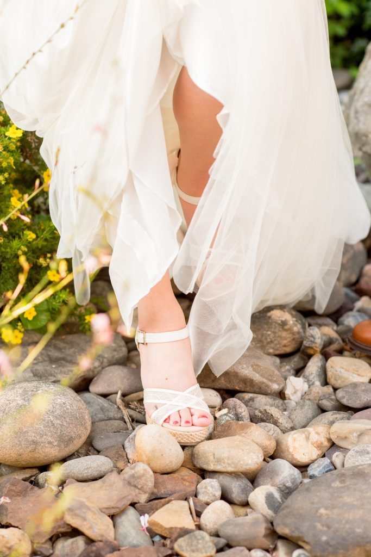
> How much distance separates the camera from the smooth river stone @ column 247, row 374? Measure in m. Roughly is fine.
1.5 m
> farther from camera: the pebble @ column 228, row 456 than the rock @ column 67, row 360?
nope
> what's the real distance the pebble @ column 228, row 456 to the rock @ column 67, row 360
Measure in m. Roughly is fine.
0.4 m
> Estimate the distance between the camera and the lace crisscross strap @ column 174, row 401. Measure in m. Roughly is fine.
1.4 m
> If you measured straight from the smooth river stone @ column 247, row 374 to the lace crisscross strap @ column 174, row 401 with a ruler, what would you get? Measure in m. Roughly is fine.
0.2 m
